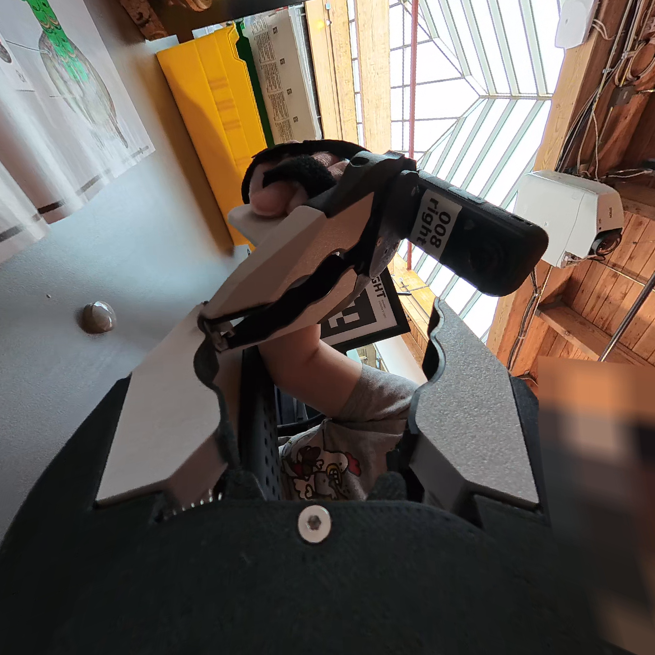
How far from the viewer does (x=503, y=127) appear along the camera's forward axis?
15.572ft

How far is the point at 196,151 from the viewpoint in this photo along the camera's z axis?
16.63 inches

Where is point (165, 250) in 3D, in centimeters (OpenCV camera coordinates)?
(-13.8, -6.5, 24.3)

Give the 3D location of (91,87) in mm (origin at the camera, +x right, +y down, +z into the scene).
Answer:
(-159, -161, 189)

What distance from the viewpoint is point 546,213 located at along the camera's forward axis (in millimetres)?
2051

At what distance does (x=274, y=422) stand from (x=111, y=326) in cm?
28.1

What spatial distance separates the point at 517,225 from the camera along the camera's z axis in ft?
0.521

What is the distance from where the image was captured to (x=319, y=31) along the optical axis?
4726mm

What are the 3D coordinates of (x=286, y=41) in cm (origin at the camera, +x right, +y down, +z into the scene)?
(-9.1, -62.6, 62.0)

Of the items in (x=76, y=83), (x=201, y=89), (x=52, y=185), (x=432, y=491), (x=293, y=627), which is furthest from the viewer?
(x=201, y=89)

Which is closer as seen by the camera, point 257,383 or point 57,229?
point 57,229

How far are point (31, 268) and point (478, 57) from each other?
6856 mm

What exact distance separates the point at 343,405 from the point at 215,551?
423mm

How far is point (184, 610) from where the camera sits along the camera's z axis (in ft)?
0.136

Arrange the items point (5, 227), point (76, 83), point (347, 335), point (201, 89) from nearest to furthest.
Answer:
point (5, 227) < point (76, 83) < point (201, 89) < point (347, 335)

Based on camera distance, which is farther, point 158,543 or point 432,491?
point 432,491

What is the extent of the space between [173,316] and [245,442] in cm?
15.1

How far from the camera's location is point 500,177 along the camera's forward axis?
4777mm

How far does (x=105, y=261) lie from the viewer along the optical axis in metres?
0.161

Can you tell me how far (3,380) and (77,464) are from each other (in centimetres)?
6.3

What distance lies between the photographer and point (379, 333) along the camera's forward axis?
70.5 centimetres

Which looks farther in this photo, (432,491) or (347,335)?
(347,335)

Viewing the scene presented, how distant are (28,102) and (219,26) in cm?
80.4
